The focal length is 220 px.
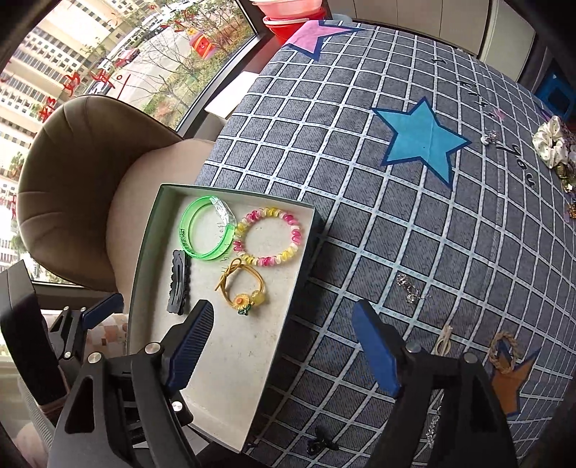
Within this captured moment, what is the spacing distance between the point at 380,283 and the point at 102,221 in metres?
0.76

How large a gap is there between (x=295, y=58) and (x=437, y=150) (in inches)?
10.63

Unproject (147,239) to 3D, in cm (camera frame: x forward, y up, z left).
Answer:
(25.5, 0.8, 17.9)

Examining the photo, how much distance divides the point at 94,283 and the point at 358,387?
25.83 inches

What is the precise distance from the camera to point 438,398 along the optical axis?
0.489 ft

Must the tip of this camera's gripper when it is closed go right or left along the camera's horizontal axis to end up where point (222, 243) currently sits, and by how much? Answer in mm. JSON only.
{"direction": "left", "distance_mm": 65}

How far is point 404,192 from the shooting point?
0.20 metres

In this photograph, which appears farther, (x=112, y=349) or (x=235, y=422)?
(x=112, y=349)

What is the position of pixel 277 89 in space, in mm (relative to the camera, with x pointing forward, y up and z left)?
(268, 232, 7)

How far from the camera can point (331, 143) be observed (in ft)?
0.76

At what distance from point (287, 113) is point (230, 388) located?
1.152 ft

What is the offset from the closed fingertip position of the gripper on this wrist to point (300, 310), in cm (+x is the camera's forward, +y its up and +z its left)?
(8.5, -2.8, -1.7)

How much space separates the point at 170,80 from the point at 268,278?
1346 millimetres

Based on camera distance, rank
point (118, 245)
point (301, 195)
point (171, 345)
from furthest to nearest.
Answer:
point (118, 245) → point (301, 195) → point (171, 345)

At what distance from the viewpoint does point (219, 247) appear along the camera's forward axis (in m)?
0.23

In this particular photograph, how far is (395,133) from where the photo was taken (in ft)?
0.69

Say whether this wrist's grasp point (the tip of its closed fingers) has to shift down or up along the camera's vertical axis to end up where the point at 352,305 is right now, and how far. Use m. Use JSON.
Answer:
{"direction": "down", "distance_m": 0.021}

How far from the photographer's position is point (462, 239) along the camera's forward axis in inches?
6.76

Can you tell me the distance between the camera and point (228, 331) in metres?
0.23

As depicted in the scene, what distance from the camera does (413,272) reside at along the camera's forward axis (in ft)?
0.61

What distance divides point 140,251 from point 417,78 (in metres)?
0.46

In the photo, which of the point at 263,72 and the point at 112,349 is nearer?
the point at 263,72

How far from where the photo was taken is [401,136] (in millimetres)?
207

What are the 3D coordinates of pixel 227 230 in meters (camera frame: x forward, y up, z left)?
(0.231, 0.016, 0.058)

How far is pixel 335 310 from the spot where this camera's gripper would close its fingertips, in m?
0.09

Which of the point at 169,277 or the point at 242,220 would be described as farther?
the point at 169,277

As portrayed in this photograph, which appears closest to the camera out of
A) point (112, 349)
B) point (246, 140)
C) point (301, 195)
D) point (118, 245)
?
point (301, 195)
